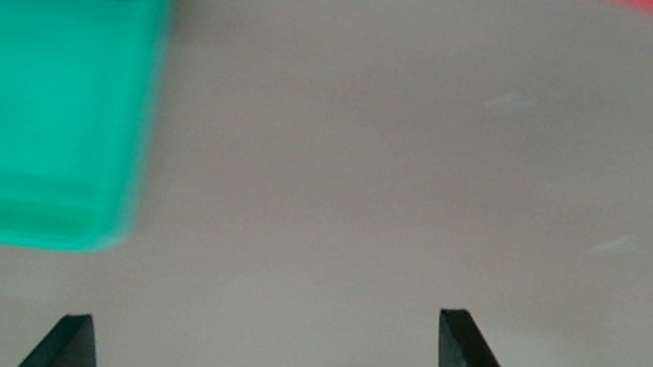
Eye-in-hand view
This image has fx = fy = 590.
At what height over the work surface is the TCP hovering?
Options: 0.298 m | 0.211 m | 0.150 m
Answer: 0.298 m
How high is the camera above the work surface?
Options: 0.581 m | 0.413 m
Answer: 0.413 m
